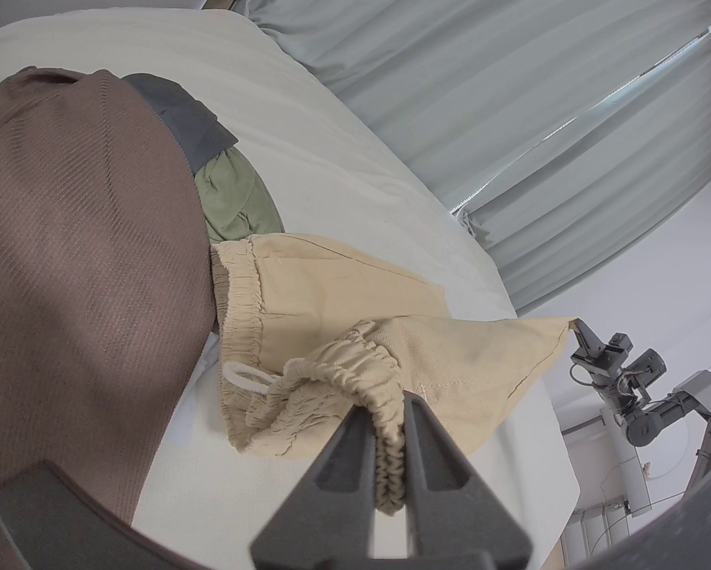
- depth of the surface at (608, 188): 103.1 centimeters
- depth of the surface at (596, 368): 28.5 centimeters
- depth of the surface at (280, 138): 38.5 centimeters
